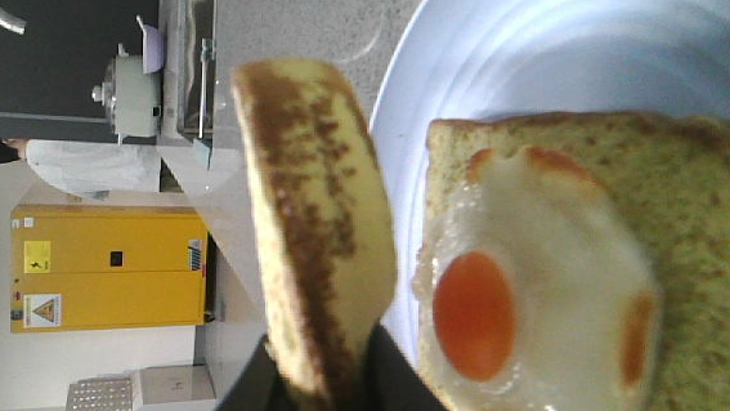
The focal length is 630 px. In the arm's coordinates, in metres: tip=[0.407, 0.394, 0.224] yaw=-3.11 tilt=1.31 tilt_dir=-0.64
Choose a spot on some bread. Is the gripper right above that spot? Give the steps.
Bread: pixel (316, 186)
Going straight down, the gripper lands at: (646, 374)
Gap right in the picture ≈ 0.031 m, after correcting for the viewing angle (in raw pixels, the point is left of the landing spot)
Gap up in the picture ≈ 0.027 m
Picture right, in the arm's axes = (cos(yaw), sin(yaw)) = (cos(-3.11), sin(-3.11)) = (-1.000, -0.032)
Picture up, in the arm's axes = (-sin(yaw), cos(yaw)) = (0.032, -1.000)
Move = gap right × picture right + gap up × picture up = 0.031 × (-1.000, -0.032) + 0.027 × (0.032, -1.000) = (-0.030, -0.028) m
Goal = tip + move = (0.407, 0.394) + (-0.030, -0.028) = (0.377, 0.366) m
Length of the move = √((-0.030)² + (-0.028)²) = 0.041 m
Lined up (within 0.02 m)? 0.041 ≥ 0.02, so no
